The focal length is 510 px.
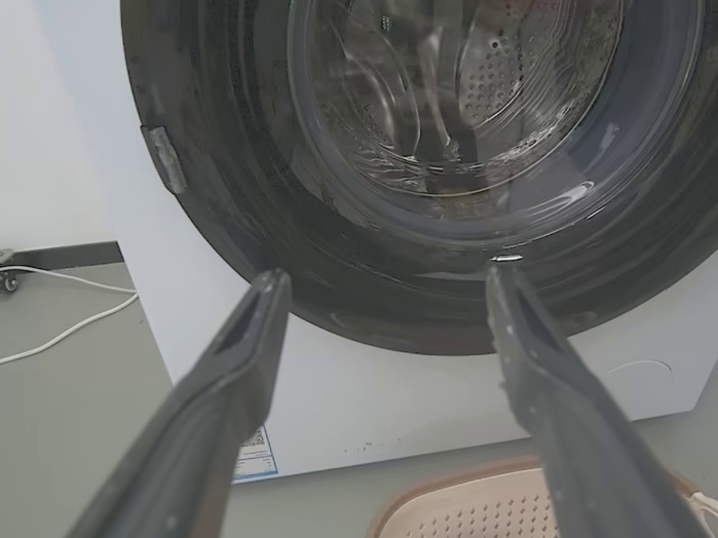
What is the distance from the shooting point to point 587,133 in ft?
1.384

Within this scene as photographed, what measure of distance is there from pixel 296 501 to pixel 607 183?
509 mm

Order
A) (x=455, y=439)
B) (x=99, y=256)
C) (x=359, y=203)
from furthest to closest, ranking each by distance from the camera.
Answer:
(x=99, y=256), (x=455, y=439), (x=359, y=203)

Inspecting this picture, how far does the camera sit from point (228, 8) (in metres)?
0.314

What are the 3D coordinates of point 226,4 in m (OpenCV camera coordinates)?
(-0.082, -0.164, 0.312)

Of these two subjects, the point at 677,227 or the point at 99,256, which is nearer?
the point at 677,227

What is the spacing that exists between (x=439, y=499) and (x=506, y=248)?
0.796ft

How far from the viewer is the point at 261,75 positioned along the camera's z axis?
0.346 m

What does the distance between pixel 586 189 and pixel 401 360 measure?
0.820ft

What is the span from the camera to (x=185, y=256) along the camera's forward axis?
43.6 centimetres

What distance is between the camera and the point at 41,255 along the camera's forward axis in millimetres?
1188

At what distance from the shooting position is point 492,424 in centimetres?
60.8

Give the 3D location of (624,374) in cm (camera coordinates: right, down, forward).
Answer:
(31.1, 12.4, 57.1)

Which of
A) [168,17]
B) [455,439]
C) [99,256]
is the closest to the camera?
[168,17]

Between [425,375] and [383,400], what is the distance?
0.059 m

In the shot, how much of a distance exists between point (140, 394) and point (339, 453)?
0.391 m

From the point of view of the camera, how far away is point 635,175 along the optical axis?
0.402 meters

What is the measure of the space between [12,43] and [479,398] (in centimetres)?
101.3

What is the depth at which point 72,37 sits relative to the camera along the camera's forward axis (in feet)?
1.094

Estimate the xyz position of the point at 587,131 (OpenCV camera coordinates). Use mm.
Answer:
(199, -120, 422)

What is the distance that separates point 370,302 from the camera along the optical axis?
44.4cm

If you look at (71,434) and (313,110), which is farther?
(71,434)

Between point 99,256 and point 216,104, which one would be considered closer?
point 216,104
